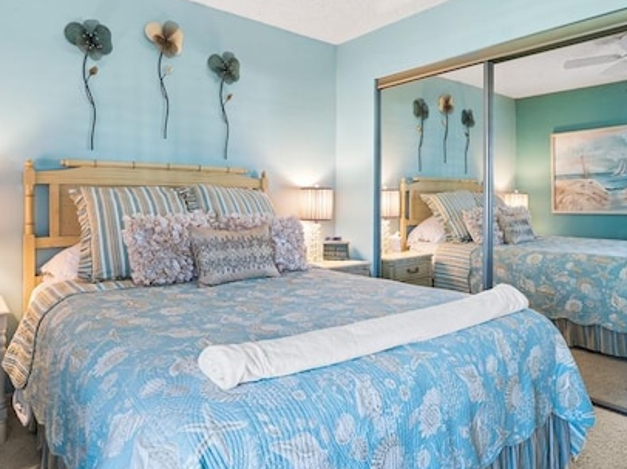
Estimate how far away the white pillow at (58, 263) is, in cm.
247.1
